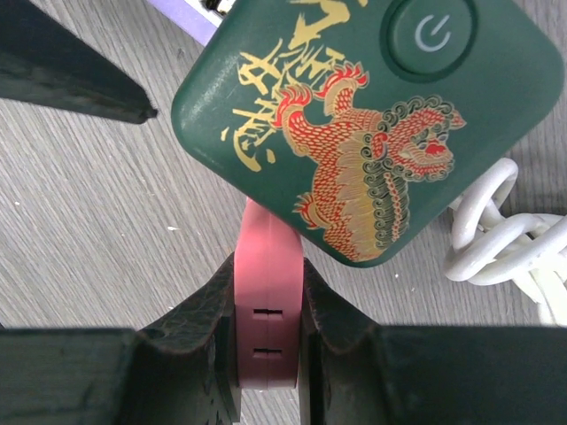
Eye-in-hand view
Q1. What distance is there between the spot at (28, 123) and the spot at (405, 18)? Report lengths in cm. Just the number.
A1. 17.1

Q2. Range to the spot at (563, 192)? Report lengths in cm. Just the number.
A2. 16.5

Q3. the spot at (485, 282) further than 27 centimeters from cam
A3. no

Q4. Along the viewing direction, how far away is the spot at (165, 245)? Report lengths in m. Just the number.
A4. 0.191

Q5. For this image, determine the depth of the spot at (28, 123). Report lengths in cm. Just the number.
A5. 16.8

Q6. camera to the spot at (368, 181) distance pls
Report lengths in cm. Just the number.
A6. 7.4

